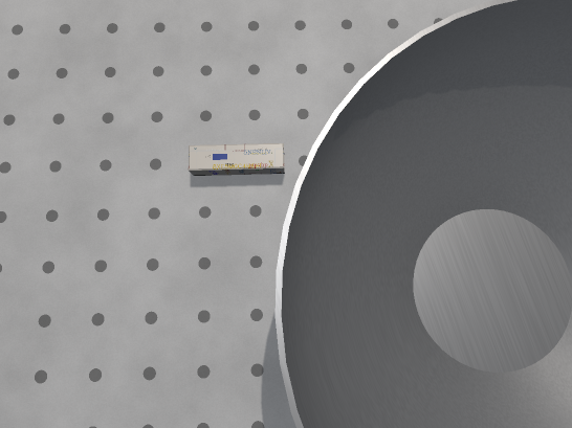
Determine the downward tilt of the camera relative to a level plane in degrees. 83
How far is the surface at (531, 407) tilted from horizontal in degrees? 39
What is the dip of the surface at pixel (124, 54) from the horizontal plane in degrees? 0
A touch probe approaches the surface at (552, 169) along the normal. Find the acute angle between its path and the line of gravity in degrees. 42
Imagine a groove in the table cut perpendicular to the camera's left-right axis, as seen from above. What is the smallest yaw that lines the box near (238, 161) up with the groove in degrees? 89
